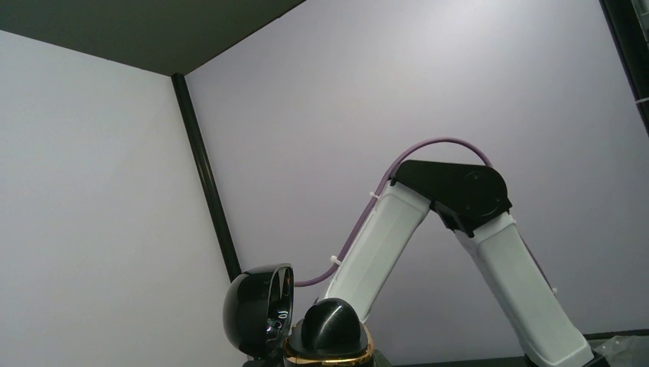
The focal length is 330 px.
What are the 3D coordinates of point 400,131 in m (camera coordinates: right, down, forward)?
(0.172, -0.129, 0.780)

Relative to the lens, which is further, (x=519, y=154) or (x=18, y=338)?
(x=519, y=154)

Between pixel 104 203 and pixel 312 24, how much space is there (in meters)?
0.655

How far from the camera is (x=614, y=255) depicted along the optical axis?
2.064ft

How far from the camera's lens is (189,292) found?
846 mm

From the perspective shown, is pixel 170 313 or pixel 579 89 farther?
pixel 170 313

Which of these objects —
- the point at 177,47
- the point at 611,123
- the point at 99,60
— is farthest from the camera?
the point at 177,47

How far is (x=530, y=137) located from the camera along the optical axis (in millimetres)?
673

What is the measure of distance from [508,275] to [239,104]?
2.701 feet

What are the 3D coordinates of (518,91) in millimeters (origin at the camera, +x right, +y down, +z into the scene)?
(391, -194, 675)

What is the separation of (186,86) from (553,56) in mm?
970

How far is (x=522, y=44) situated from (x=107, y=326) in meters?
1.002

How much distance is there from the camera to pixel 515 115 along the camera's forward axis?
0.681 metres

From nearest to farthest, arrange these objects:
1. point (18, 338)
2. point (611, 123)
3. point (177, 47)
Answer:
point (18, 338), point (611, 123), point (177, 47)

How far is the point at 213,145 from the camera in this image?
1.016 meters

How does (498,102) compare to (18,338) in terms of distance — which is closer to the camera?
(18,338)

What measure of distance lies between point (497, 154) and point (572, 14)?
29.0cm

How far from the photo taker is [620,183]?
617mm

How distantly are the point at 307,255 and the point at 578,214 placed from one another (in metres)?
0.618

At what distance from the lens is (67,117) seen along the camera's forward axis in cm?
70.8

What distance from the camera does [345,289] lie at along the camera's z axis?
1.241ft

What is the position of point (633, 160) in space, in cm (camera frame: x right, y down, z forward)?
(56.4, -4.8, 60.6)

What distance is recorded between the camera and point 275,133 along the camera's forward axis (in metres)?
0.921
